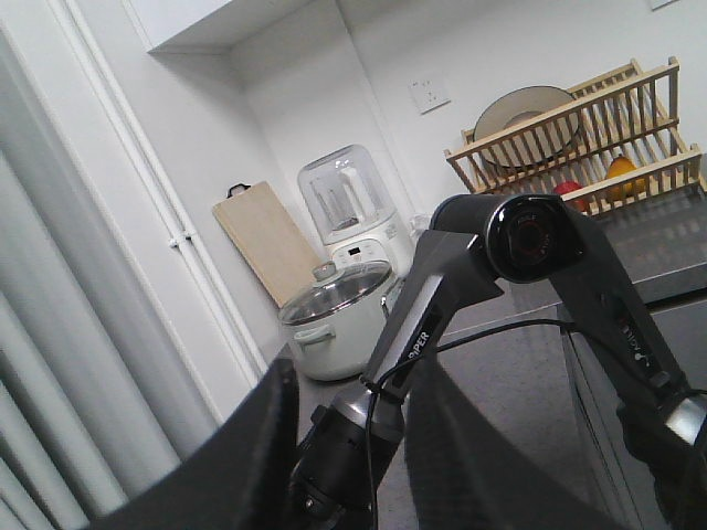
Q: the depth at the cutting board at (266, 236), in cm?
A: Around 128.1 cm
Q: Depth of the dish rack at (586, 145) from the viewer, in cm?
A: Around 114.5 cm
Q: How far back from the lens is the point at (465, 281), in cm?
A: Around 38.2 cm
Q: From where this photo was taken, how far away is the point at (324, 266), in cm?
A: Around 101.7 cm
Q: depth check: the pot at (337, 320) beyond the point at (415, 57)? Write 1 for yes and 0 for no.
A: 0
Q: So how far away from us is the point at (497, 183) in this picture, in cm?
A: Around 121.4 cm
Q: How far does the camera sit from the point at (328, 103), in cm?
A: Around 138.5 cm
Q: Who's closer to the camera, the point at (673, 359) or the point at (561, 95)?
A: The point at (673, 359)
